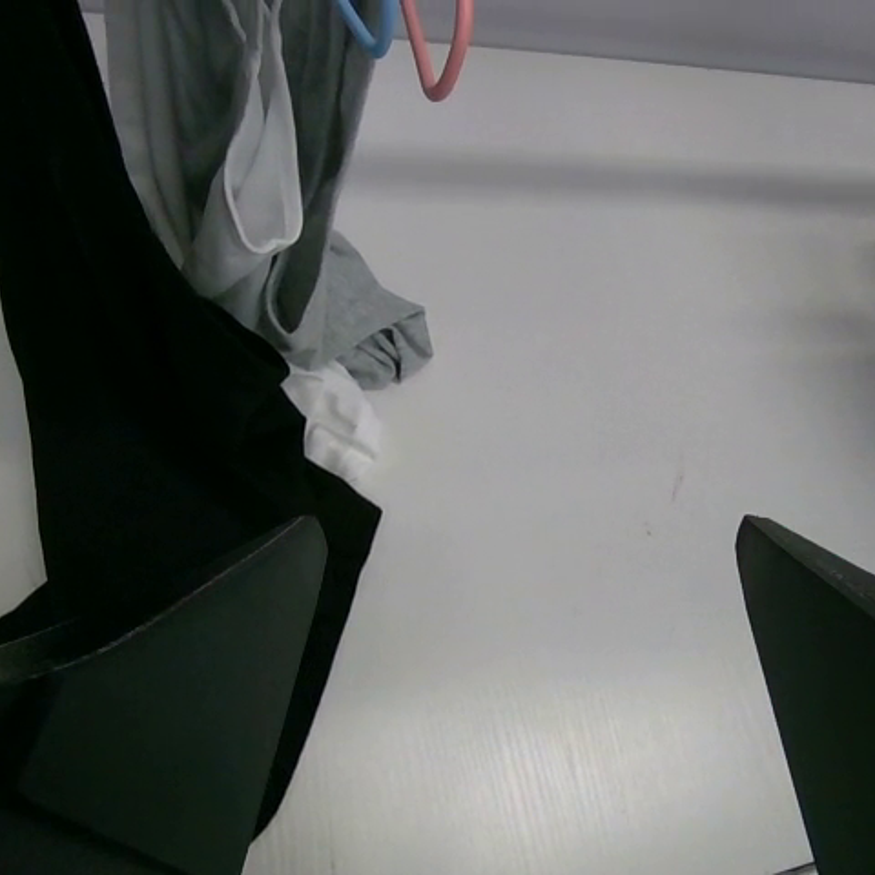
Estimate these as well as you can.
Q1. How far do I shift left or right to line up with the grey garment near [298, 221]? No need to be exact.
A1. 10 cm to the left

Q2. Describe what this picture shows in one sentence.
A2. Two dark gripper jaws are seen over a pale surface, with black, grey and white fabric on the left and parts of a blue and a pink loop at the top.

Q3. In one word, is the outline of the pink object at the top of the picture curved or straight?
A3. Curved

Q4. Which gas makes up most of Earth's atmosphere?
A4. Nitrogen

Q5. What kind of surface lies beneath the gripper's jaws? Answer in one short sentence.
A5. It is a smooth, pale white or light grey surface.

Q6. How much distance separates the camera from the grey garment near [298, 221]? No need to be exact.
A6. About 31 cm

